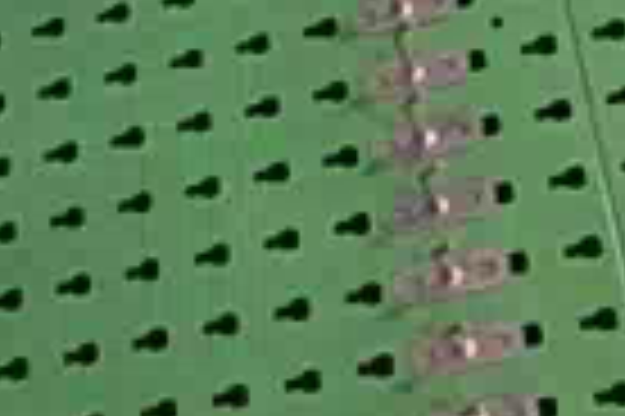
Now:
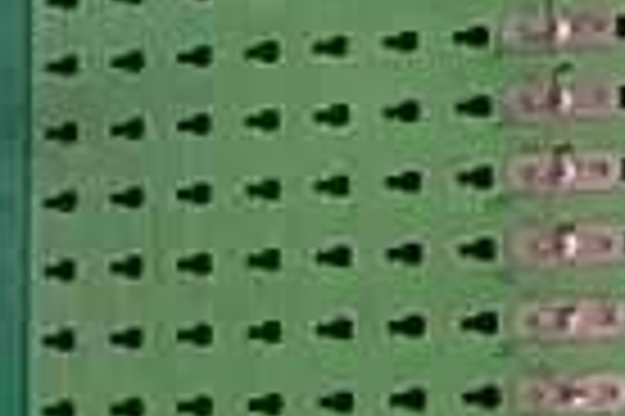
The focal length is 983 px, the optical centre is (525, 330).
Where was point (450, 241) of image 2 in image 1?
[348, 363]
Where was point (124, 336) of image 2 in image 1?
out of view
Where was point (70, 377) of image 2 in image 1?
out of view
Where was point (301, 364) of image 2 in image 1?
out of view
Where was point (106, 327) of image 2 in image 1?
out of view
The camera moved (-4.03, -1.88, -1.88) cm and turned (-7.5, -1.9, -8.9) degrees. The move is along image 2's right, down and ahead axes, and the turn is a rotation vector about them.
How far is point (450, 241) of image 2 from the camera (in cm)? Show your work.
In image 1: (348, 363)
Lens distortion: small
Corrected for the turn = (348, 363) rotated by (7.5, 1.9, 8.9) degrees = (387, 209)
Shift in x = 387 - 450 = -63 px
Pixels from centre = 387 - 525 = -138 px
Depth = (focal length * move right - pixels from centre * move ahead) / shift = (983 * (-4.03) - (-138) * (-1.88)) / (-63) = (-3961.49 - 259.44) / (-63) = -4220.93 / (-63) = 67.0 cm
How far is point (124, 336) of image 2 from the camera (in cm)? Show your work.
In image 1: out of view, so can't triangulate
Depth by eye: about 68.9 cm
